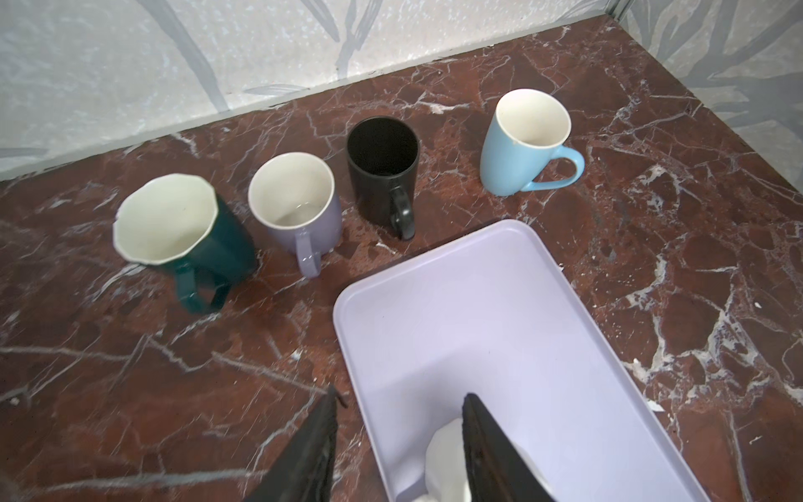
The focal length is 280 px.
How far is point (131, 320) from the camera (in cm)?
31.8
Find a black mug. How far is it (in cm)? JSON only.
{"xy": [383, 149], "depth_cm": 34.6}
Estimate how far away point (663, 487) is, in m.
0.27
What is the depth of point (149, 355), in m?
0.30
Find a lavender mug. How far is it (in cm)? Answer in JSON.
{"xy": [294, 201], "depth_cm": 35.2}
